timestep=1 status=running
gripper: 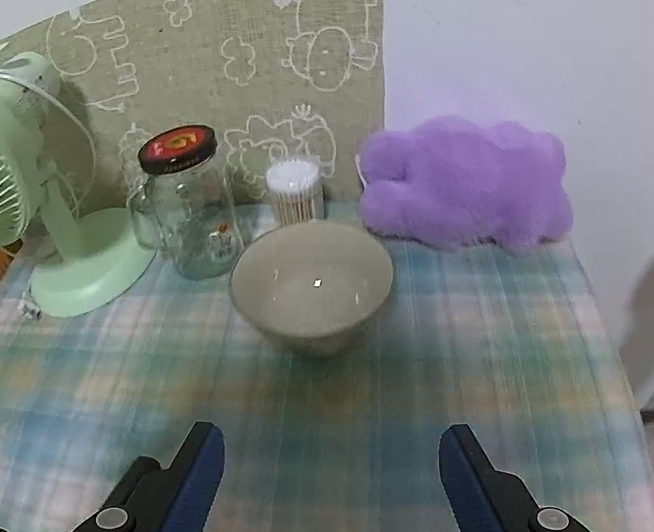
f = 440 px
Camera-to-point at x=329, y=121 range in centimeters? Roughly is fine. 46 centimetres.
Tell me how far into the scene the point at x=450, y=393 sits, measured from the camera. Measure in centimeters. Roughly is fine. 32 centimetres.
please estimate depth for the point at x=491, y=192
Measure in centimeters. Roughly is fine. 39 centimetres.
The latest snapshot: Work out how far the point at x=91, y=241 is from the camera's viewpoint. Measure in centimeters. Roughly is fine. 46 centimetres.
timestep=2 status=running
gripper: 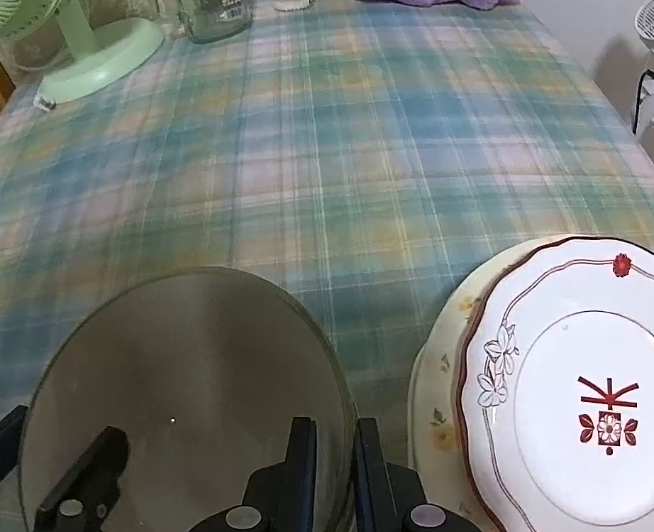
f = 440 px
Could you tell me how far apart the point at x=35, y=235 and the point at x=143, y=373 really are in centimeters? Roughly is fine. 25 centimetres.
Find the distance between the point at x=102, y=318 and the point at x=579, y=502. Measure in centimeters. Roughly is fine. 22 centimetres.
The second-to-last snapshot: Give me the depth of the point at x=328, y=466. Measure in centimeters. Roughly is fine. 28 centimetres.
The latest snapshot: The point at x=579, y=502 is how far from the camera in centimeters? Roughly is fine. 16 centimetres.
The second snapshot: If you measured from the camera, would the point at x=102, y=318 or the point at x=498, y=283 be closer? The point at x=102, y=318.
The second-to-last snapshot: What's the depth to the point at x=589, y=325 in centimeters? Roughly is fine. 35 centimetres.
